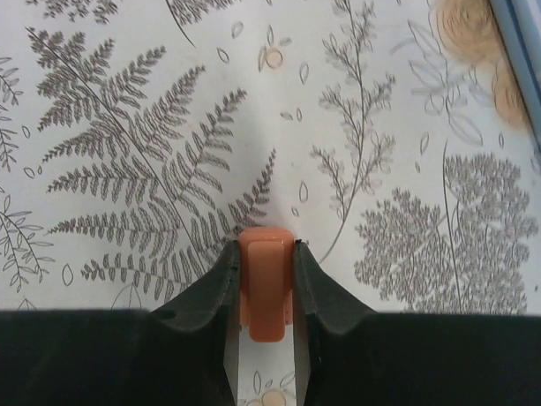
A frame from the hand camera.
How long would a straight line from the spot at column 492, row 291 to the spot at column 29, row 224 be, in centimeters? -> I get 21.3 centimeters.
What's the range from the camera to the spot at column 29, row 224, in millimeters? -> Depth: 147 millimeters.
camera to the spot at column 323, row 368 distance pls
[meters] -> I'd estimate 0.066 meters.
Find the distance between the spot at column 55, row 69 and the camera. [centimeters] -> I'd say 14.2 centimeters.
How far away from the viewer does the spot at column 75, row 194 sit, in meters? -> The camera is 0.147 meters from the spot at column 75, row 194.
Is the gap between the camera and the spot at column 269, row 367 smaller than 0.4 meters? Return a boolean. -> true
